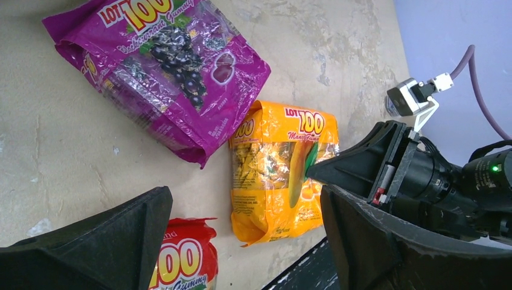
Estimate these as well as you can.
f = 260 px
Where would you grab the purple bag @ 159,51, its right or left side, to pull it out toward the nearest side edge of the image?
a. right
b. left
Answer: b
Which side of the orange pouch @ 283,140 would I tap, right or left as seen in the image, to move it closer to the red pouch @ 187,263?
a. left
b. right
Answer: b
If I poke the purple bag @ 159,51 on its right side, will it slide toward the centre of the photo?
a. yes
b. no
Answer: b
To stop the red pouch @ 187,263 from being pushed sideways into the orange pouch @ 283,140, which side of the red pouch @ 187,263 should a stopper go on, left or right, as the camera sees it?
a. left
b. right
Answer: b
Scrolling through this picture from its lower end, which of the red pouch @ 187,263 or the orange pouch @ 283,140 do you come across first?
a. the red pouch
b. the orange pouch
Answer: a
